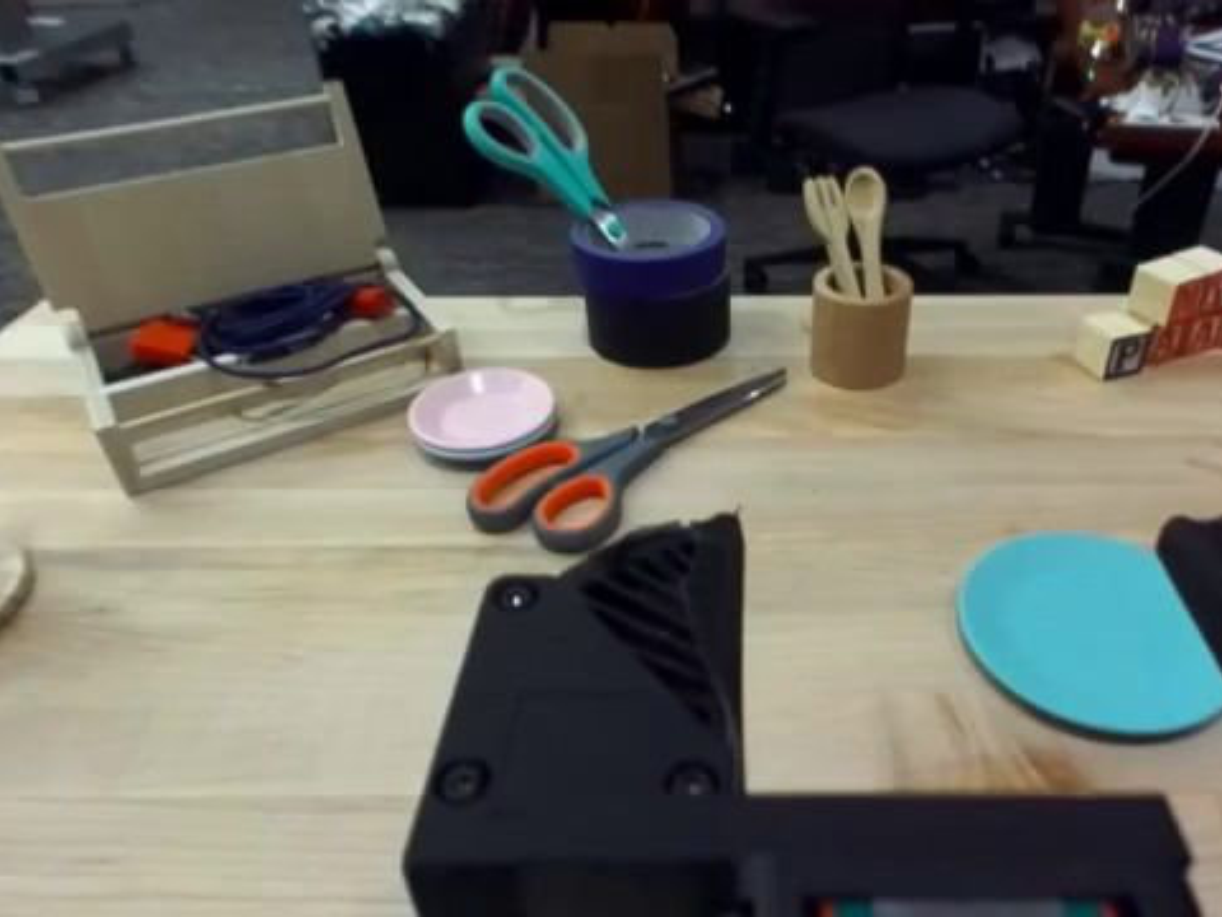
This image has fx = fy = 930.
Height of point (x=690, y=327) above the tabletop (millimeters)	26
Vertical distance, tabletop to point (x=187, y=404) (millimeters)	30
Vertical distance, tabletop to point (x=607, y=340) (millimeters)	15
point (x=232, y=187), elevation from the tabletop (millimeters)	107
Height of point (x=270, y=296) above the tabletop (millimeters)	49
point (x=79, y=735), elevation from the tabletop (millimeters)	0
